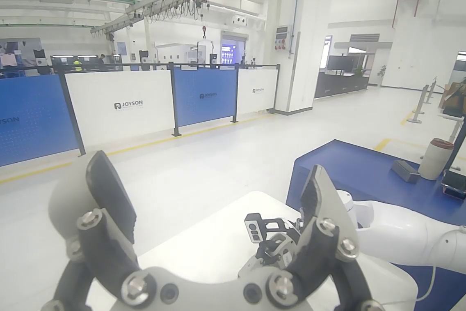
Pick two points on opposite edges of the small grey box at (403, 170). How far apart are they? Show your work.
Actual size ≈ 10.6 cm
Edge pixels: (393, 162), (417, 180)
Size in the image = √((417 - 393)² + (180 - 162)²) = 30 px
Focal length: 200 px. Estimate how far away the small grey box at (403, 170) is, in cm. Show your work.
Depth = focal length · actual size / size in the image = 200 · 10.6 / 30 = 70.7 cm
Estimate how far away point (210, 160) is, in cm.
263.7
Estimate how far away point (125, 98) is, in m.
2.84
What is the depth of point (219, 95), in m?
3.71
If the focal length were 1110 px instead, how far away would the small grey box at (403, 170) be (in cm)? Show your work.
Depth = focal length · actual size / size in the image = 1110 · 10.6 / 30 = 392.2 cm
